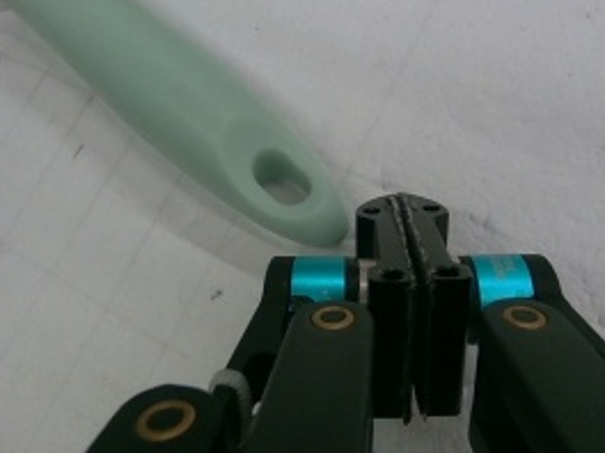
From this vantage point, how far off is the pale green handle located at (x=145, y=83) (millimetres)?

126

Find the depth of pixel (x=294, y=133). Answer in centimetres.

12.4

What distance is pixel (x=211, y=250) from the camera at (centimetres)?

12.4

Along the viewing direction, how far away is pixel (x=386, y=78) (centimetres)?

12.3

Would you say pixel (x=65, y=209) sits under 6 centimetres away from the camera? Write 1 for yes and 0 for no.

0

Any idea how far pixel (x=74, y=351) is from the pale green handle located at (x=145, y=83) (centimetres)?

6.9

